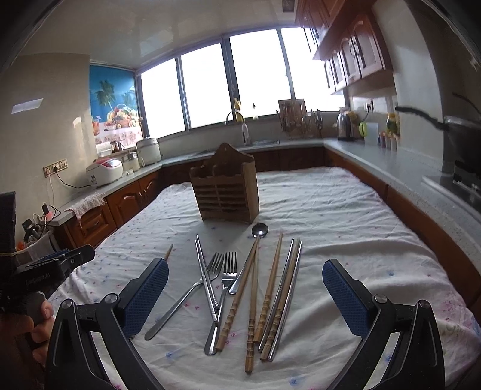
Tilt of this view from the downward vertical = 70°
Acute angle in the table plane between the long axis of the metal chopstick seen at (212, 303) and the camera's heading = 15°
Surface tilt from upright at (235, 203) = 3°
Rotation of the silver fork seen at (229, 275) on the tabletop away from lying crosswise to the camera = 84°
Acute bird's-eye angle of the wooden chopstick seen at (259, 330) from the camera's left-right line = 73°
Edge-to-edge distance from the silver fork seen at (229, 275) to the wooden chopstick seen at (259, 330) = 4 centimetres
